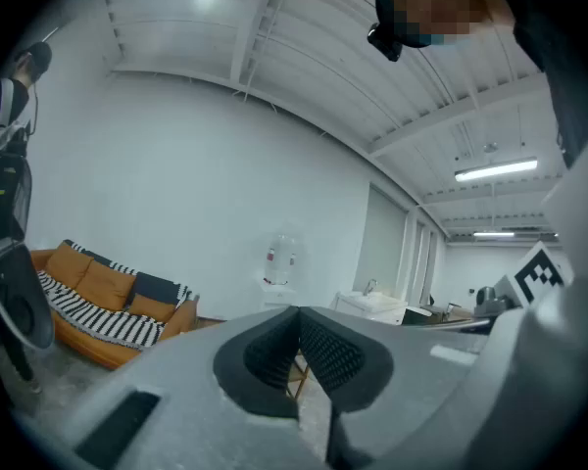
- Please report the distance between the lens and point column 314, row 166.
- 171.0 cm
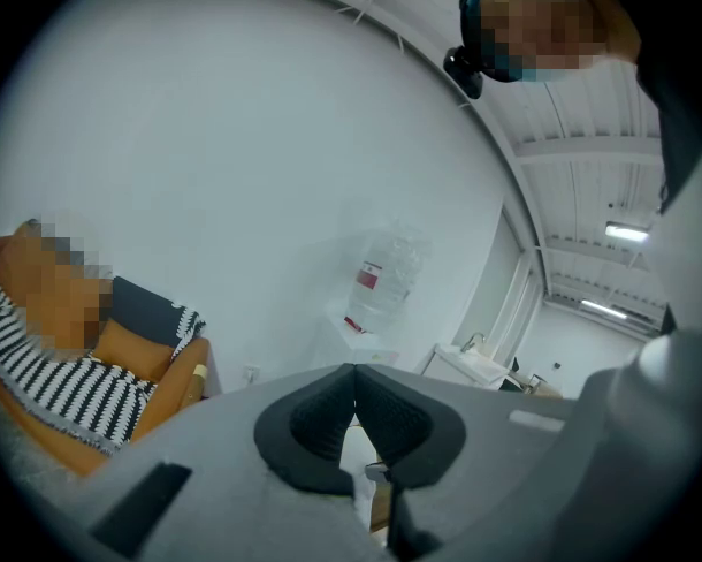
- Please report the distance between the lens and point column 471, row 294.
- 145.3 cm
